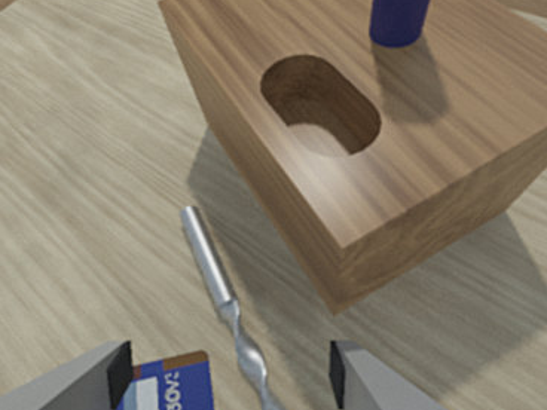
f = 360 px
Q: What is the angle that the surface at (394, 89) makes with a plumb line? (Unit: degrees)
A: approx. 90°
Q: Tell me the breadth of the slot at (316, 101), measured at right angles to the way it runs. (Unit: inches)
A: approx. 0.9 inches
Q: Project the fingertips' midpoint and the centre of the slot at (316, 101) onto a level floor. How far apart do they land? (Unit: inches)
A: approx. 2.8 inches
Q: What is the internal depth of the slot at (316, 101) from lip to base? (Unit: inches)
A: approx. 0.8 inches
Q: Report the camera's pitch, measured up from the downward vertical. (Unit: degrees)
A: approx. 30°
